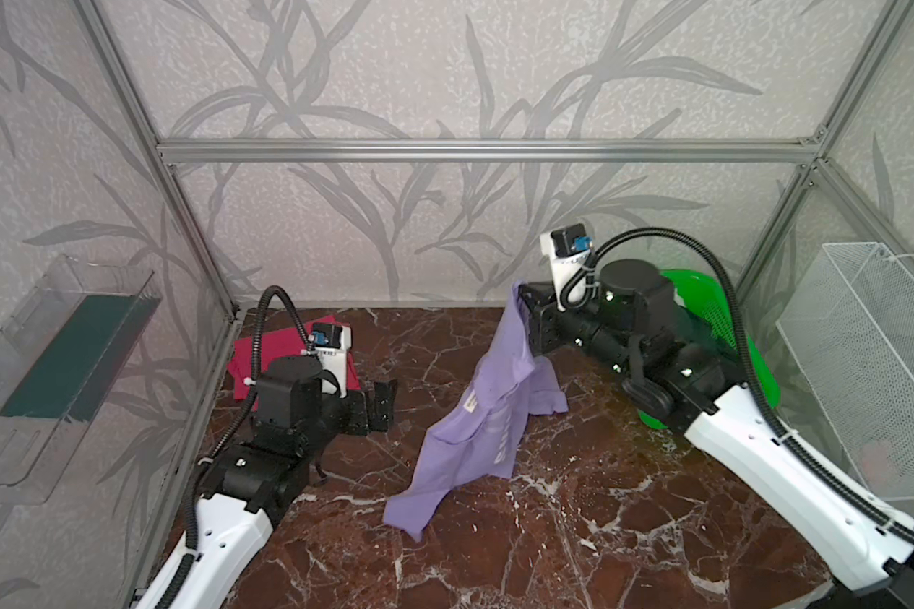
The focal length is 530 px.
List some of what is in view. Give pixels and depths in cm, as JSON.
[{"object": "white wire mesh basket", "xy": [904, 422], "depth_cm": 79.1}, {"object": "aluminium horizontal frame bar", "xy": [165, 149], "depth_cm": 96.1}]
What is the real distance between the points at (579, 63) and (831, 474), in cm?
73.4
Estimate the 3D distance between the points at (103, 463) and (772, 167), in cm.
130.1
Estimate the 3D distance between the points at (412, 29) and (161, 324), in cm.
70.1
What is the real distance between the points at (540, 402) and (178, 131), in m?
0.836
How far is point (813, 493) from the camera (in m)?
0.439
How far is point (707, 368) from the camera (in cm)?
51.2
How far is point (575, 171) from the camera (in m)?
1.037
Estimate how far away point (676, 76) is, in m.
0.890
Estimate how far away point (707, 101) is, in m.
0.932
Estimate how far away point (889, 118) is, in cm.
84.8
